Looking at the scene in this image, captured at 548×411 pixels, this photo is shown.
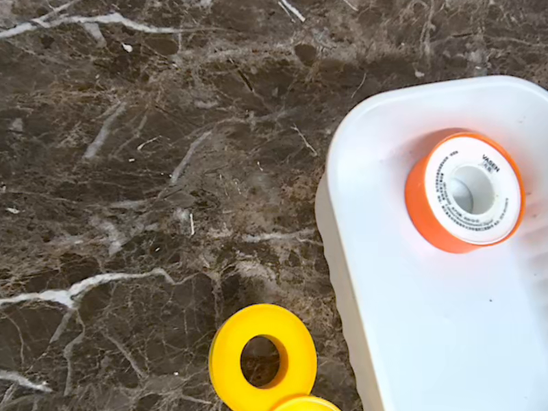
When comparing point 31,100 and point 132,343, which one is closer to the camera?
point 132,343

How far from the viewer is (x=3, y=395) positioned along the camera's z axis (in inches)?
9.43

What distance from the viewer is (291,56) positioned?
0.329 meters

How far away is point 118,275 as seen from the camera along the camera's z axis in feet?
0.877

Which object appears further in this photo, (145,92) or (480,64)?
(480,64)

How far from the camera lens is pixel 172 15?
0.320m

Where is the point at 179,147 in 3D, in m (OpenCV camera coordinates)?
(-0.060, -0.034, 0.296)

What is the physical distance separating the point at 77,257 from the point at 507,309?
273 mm

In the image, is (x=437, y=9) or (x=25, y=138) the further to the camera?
(x=437, y=9)

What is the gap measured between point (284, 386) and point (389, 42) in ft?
0.793

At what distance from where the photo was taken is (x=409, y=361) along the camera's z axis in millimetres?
282

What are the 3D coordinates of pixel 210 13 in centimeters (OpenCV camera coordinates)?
(-4.4, -12.4, 32.6)

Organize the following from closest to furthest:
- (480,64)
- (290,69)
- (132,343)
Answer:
(132,343), (290,69), (480,64)

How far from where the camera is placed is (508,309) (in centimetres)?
30.4

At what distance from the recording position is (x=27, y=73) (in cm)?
28.9

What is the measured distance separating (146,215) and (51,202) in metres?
0.055

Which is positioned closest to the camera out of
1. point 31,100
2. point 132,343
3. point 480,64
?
point 132,343

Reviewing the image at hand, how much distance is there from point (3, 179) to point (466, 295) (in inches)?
11.59

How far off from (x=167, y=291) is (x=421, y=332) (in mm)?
159

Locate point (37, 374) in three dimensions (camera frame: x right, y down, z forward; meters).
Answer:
(-0.129, 0.087, 0.245)

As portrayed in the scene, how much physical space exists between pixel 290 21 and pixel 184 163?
0.416 feet

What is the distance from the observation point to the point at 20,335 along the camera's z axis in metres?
0.249

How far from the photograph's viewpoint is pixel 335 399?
0.889 ft
